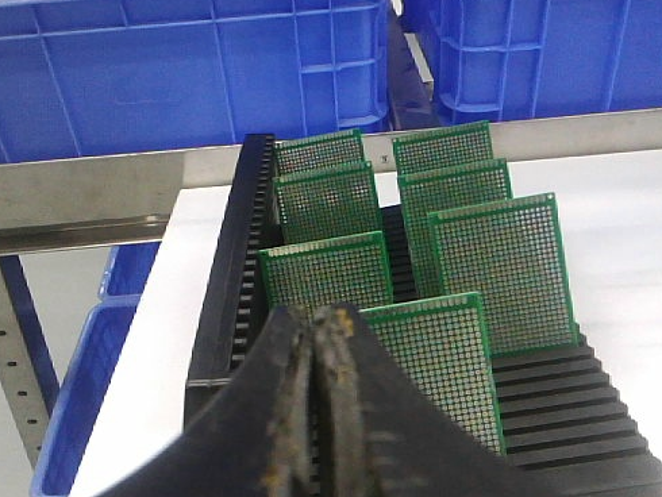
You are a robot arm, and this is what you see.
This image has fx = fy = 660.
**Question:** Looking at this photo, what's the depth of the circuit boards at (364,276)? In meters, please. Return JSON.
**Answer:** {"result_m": 0.320}

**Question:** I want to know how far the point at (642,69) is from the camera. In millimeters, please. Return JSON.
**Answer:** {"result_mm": 570}

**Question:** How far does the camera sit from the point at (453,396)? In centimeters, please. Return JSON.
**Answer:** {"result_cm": 27.1}

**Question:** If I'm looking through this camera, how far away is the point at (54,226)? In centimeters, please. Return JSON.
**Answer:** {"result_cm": 63.1}

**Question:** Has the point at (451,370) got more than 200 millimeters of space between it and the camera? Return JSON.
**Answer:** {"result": true}

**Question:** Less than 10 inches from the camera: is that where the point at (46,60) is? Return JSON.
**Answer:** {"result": false}

